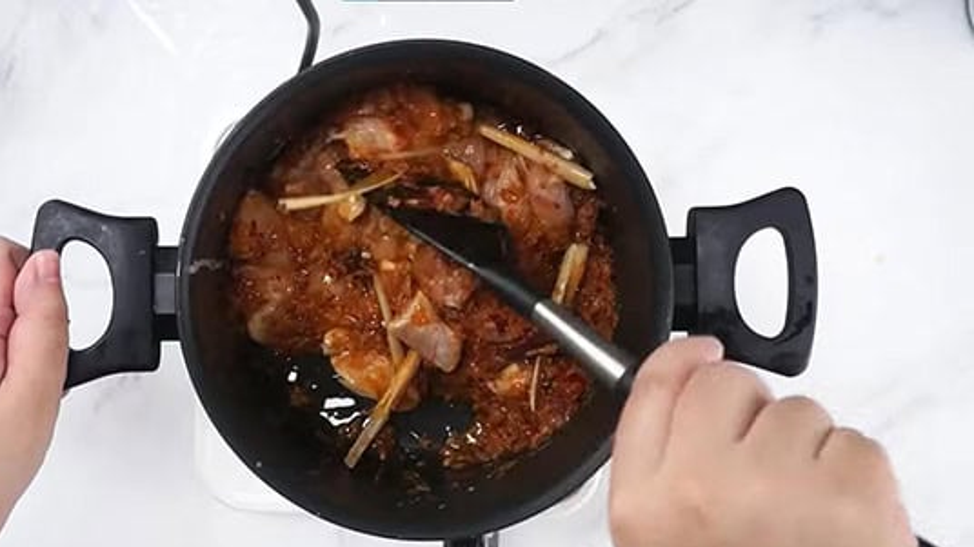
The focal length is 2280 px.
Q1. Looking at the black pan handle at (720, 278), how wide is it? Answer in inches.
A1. 2.9 inches

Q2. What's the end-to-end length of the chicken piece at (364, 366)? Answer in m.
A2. 0.052 metres

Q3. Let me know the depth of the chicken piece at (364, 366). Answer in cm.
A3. 105.6 centimetres

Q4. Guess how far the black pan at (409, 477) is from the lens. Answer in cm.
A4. 107.0 centimetres

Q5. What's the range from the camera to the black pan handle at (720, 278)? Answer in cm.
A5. 101.1 centimetres

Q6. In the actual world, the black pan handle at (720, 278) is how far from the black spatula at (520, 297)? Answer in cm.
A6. 8.9 centimetres

